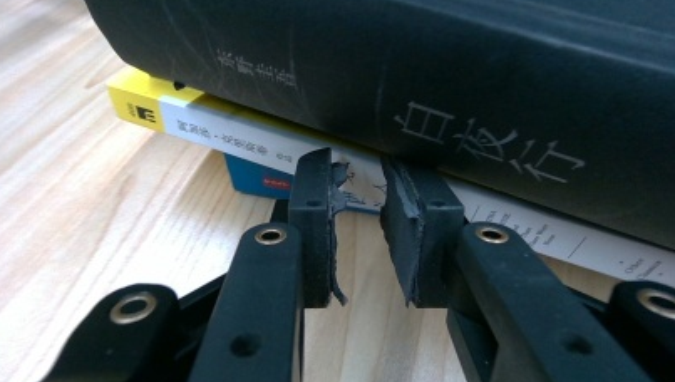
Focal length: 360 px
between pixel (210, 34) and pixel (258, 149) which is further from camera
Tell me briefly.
Looks like pixel (258, 149).

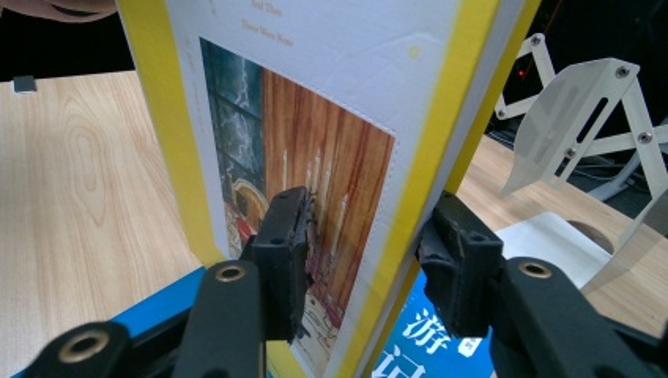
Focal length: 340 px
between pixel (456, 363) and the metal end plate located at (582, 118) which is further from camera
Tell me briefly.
Looks like the metal end plate located at (582, 118).

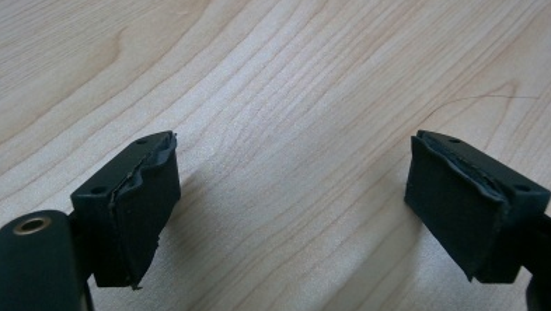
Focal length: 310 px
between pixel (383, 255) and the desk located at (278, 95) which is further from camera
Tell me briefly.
Looks like the desk located at (278, 95).

